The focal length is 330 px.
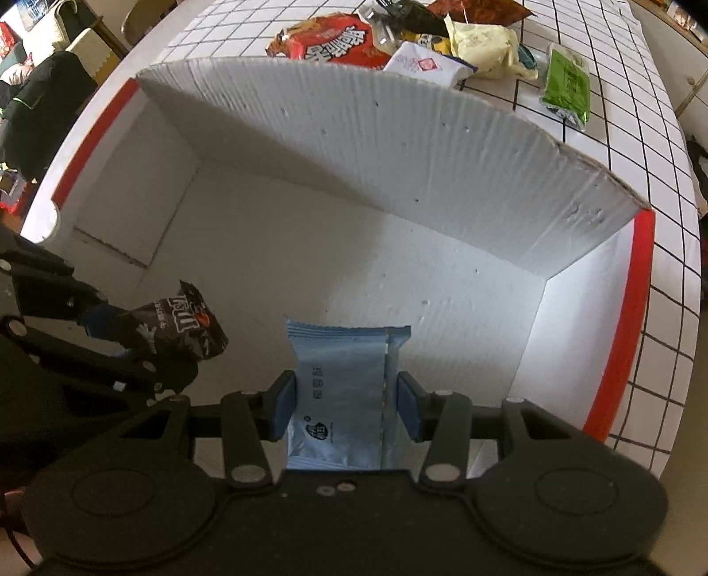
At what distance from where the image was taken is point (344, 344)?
0.134 metres

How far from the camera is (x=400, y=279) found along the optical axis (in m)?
0.194

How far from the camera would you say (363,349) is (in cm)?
13.2

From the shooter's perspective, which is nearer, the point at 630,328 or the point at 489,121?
the point at 630,328

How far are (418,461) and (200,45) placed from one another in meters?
0.485

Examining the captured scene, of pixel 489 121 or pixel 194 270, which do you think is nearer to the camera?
pixel 489 121

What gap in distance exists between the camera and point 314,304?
7.82 inches

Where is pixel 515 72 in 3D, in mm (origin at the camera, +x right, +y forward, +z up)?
(139, 199, 189)

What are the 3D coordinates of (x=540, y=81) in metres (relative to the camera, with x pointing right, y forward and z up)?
(0.179, 0.216, 0.203)

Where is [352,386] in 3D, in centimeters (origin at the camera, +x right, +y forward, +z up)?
(0.2, 13.0, -3.4)

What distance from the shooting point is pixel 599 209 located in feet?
0.325

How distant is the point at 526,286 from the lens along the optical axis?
0.181 metres

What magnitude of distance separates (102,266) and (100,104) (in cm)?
33.6

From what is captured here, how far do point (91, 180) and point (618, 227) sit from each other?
0.271 meters

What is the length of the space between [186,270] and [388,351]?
6.44 inches

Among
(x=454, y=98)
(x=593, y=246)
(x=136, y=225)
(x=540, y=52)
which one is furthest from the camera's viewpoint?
(x=540, y=52)

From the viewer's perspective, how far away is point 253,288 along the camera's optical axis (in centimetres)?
20.7

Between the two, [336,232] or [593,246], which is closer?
[593,246]

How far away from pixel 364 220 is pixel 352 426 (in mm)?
127

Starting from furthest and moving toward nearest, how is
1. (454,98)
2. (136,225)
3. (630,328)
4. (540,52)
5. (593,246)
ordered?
(540,52) → (136,225) → (593,246) → (454,98) → (630,328)

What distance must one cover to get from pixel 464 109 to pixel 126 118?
190 millimetres

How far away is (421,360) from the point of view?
0.601ft

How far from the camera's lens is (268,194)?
218 mm
